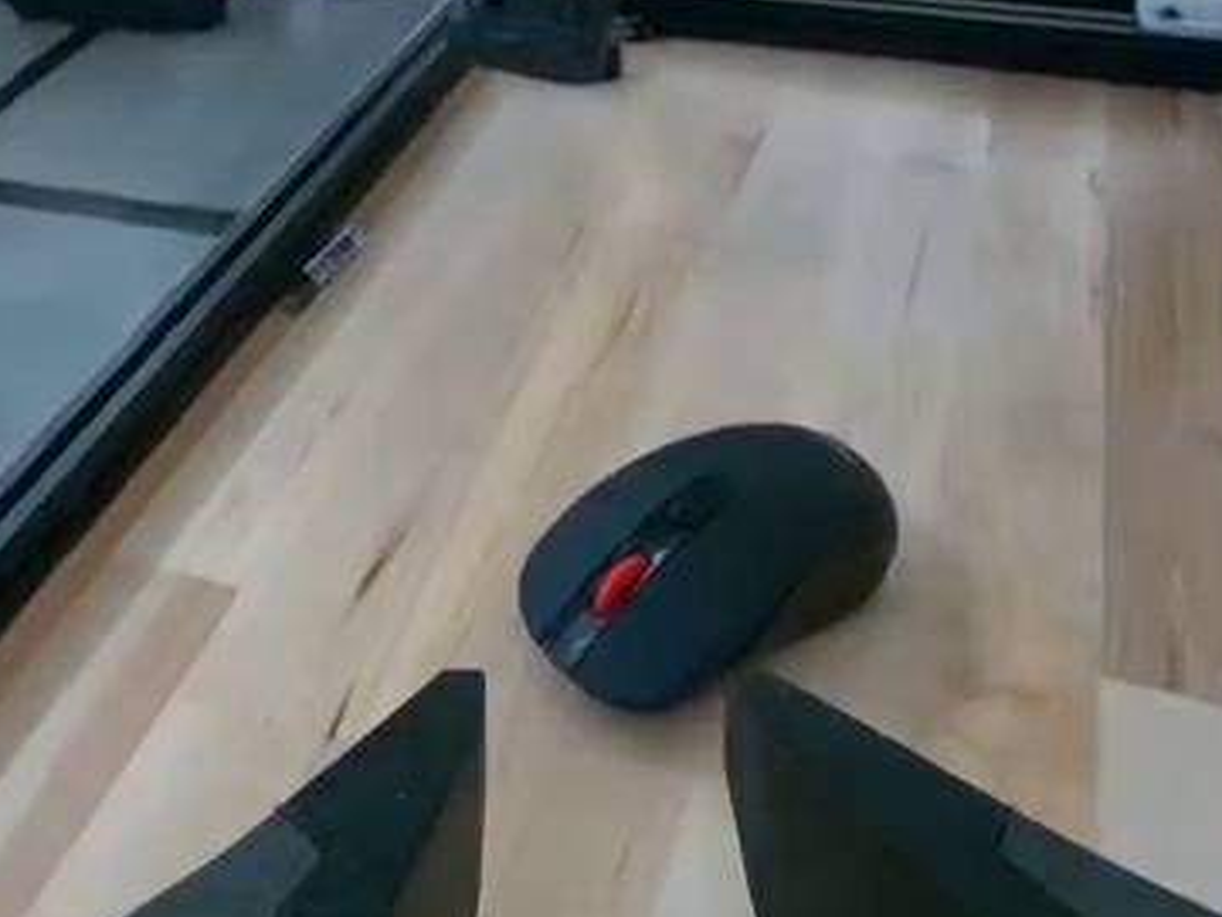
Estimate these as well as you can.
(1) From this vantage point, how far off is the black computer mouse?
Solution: About 260 millimetres.
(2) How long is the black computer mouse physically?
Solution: About 95 millimetres.
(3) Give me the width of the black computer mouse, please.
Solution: About 57 millimetres.
